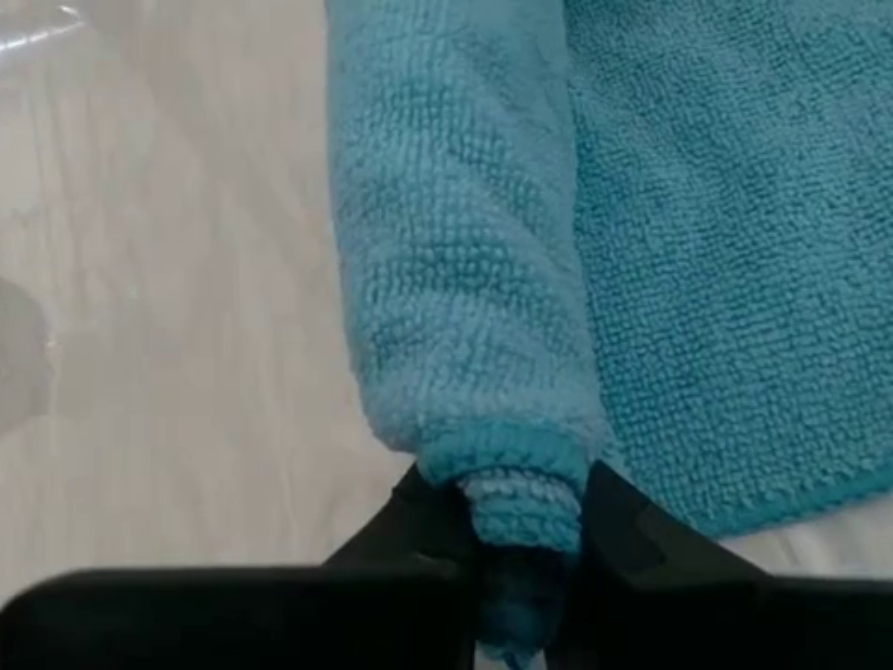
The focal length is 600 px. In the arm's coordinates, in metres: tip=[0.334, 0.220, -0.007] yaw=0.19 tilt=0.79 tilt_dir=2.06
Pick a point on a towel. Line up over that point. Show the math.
Towel: pixel (467, 280)
Going straight down, the gripper lands at: (510, 439)
Offset right in the image ≈ -0.001 m
Offset up in the image ≈ 0.017 m
Image right, in the arm's axes = (cos(yaw), sin(yaw)) = (cos(0.19), sin(0.19)) = (0.982, 0.189)
Image up, in the arm's axes = (-sin(yaw), cos(yaw)) = (-0.189, 0.982)
Move = offset right · image right + offset up · image up = -0.001 · (0.982, 0.189) + 0.017 · (-0.189, 0.982) = (-0.004, 0.017) m
Target = tip + move = (0.334, 0.220) + (-0.004, 0.017) = (0.330, 0.237) m
Distance to move = √((-0.004)² + 0.017²) = 0.017 m
Lined up before moving (within 0.02 m)? 0.017 < 0.02, so yes
